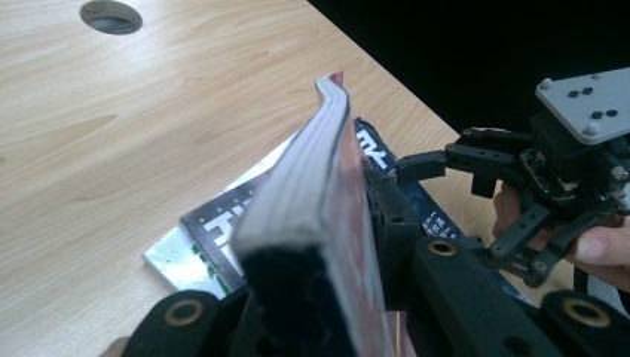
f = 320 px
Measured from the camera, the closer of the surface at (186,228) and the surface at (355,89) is the surface at (186,228).
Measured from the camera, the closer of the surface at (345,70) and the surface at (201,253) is the surface at (201,253).
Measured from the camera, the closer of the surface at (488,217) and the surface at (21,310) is the surface at (21,310).
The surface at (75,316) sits 178 mm from the camera.
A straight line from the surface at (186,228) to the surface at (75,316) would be 74 mm long.
